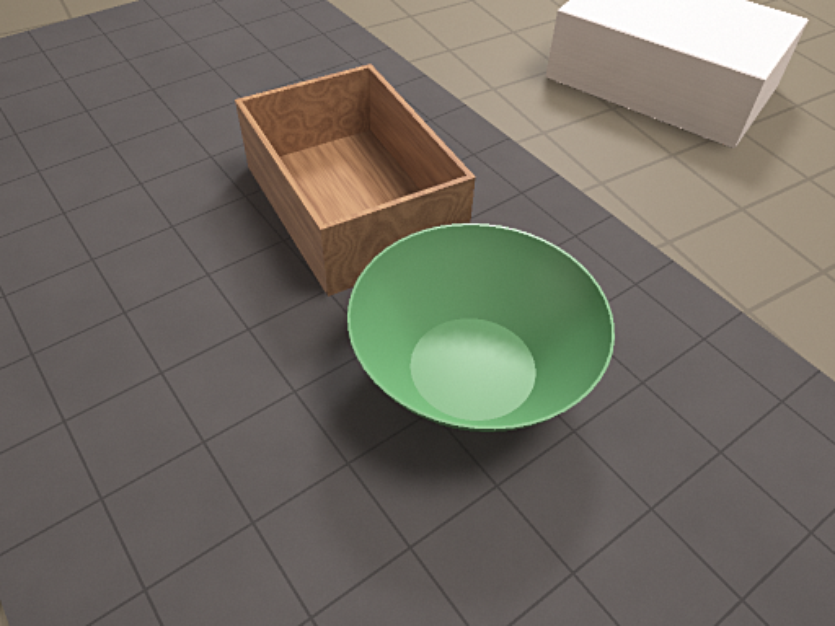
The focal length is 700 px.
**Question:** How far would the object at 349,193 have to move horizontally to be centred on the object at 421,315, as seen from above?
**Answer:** 13 cm

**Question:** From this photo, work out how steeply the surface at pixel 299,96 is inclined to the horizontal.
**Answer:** 90°

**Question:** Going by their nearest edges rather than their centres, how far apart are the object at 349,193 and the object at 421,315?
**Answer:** 2 cm

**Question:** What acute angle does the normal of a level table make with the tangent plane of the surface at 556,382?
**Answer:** 38°

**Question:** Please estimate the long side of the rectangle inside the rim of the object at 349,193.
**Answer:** 11 cm

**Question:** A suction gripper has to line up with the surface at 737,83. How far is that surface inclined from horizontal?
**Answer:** 90°

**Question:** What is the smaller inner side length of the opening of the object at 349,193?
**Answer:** 8 cm

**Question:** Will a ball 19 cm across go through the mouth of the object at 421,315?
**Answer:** nope

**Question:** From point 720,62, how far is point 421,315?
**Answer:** 25 cm

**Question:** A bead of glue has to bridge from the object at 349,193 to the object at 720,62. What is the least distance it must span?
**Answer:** 14 cm

